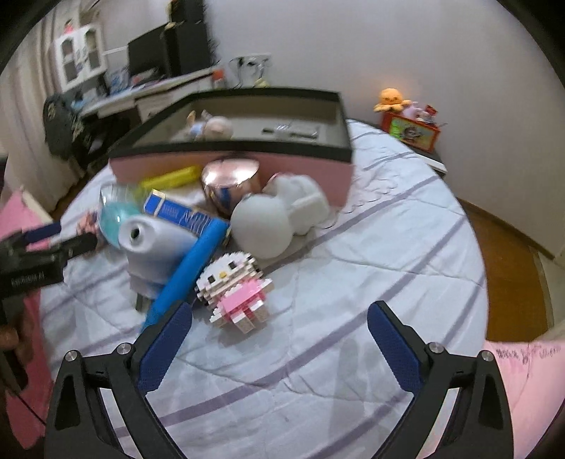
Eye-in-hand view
The distance from the camera to the surface at <373, 94> is 99 cm.
Between the surface at <103, 150> and the surface at <166, 210>, the distance is 186 cm.
The image puts the surface at <245, 318> at a depth of 11 cm.
The z-distance from the camera to the surface at <166, 210> is 16 cm.
A string stretched from the surface at <197, 203> to the surface at <245, 318> would measure 11 cm.
The surface at <197, 203> has a depth from the camera of 18 cm.
